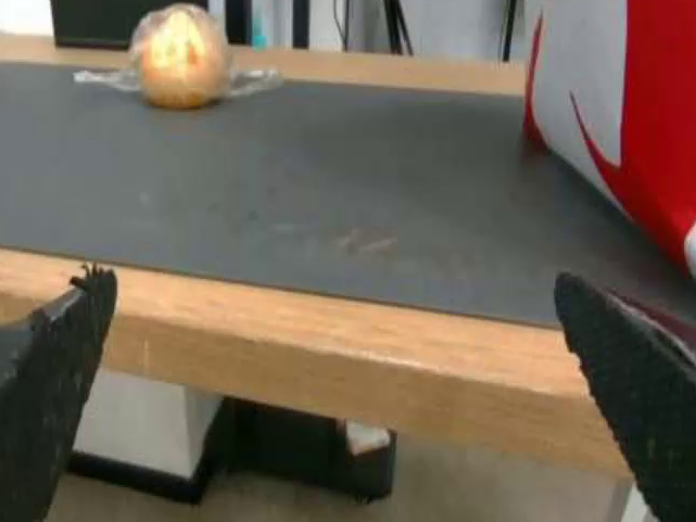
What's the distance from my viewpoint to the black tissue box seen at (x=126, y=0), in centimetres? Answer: That's 72.7 cm.
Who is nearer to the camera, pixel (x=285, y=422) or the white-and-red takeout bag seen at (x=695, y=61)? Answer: That's the white-and-red takeout bag seen at (x=695, y=61).
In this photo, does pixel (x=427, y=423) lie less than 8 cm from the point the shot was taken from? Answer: no
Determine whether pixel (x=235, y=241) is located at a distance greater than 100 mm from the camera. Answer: yes
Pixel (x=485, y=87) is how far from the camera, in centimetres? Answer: I'd say 61.6 cm.
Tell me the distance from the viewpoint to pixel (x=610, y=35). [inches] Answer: Estimated at 9.2 in.
